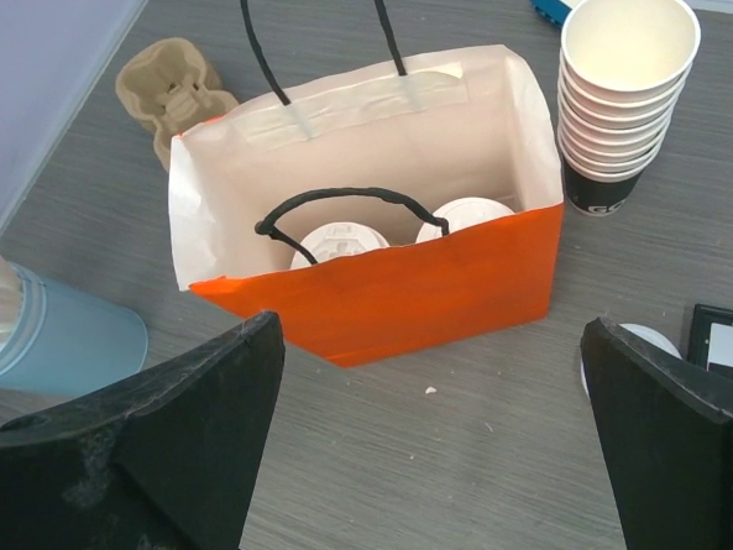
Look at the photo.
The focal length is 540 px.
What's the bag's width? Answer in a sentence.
My estimate is 8.8 inches.

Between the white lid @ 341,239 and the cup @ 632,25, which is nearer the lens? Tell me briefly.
The cup, by the look of it.

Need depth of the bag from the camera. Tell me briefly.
Close to 15.4 inches.

